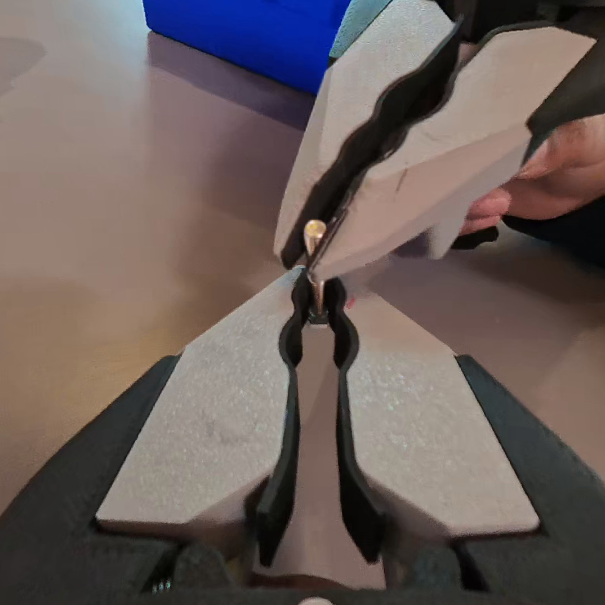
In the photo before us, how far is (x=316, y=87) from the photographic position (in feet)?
1.071

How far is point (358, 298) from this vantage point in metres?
0.114

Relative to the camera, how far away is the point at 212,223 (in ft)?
0.811

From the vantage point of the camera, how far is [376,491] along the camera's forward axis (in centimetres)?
6.8

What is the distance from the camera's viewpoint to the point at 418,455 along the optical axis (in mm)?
73

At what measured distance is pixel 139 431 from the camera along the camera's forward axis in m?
0.079

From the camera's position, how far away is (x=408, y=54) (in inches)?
5.26

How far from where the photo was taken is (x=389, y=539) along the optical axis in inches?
2.75

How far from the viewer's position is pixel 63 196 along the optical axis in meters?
0.238

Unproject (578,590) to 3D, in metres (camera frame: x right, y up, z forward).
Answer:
(0.035, -0.036, 0.055)

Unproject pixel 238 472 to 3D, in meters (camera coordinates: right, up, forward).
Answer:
(-0.010, -0.027, 0.071)
